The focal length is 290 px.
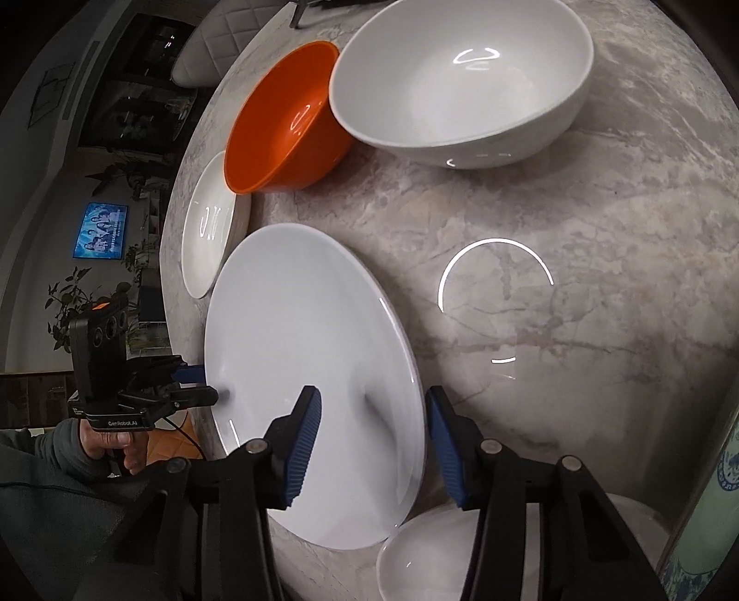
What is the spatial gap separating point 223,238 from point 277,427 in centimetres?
24.2

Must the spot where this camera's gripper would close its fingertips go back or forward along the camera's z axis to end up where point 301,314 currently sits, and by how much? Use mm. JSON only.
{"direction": "forward", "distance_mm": 38}

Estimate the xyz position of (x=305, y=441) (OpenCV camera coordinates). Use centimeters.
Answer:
(-2.3, 4.3, 9.2)

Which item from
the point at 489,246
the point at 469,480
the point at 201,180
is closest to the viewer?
the point at 469,480

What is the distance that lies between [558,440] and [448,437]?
0.184 feet

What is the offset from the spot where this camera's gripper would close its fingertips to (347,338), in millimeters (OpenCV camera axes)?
(-13, -27, 17)

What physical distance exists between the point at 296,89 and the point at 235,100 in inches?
10.01

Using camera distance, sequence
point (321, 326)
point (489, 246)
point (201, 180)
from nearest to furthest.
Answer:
point (489, 246)
point (321, 326)
point (201, 180)

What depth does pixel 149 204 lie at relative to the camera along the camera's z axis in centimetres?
293.0

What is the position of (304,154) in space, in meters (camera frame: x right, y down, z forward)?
(-0.032, -0.081, 0.118)

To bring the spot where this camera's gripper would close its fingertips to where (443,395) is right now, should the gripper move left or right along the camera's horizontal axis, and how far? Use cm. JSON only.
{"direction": "right", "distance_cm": 2.8}

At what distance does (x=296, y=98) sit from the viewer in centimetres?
15.5

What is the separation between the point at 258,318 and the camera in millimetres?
194

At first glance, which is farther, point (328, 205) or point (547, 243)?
point (328, 205)

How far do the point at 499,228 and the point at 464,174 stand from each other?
0.032 m

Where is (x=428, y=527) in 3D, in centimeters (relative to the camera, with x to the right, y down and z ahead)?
(3.0, 10.8, 11.6)

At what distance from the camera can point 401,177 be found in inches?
5.31

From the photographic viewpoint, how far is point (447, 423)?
0.298ft

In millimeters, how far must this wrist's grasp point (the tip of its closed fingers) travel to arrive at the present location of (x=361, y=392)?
14

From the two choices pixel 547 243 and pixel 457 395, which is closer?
pixel 547 243

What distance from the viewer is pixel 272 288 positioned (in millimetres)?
178

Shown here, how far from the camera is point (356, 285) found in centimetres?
12.5

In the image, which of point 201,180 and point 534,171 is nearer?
point 534,171

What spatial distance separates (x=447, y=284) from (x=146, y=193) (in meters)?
4.829

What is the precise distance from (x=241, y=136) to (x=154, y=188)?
187.05 inches

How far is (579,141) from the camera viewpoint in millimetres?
80

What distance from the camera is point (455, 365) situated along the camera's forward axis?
122 millimetres
